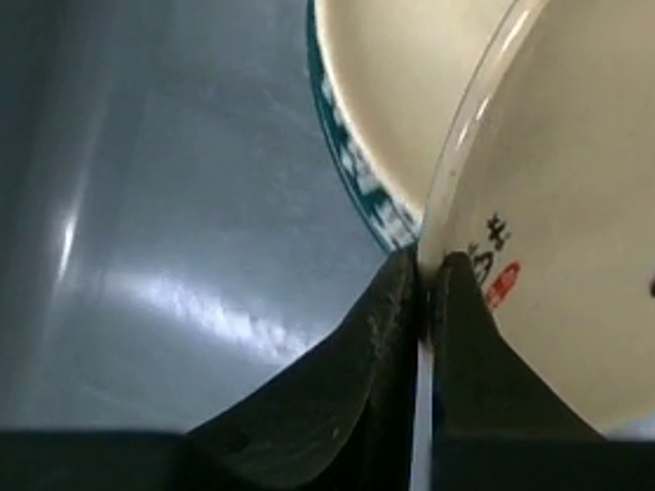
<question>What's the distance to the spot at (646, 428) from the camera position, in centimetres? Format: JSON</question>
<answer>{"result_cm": 27.4}</answer>
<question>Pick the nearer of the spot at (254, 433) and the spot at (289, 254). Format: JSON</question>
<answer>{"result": "spot at (254, 433)"}</answer>
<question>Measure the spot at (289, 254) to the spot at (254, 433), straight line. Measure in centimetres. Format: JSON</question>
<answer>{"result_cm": 19.8}</answer>
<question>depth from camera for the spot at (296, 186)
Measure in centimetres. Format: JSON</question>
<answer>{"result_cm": 26.9}</answer>
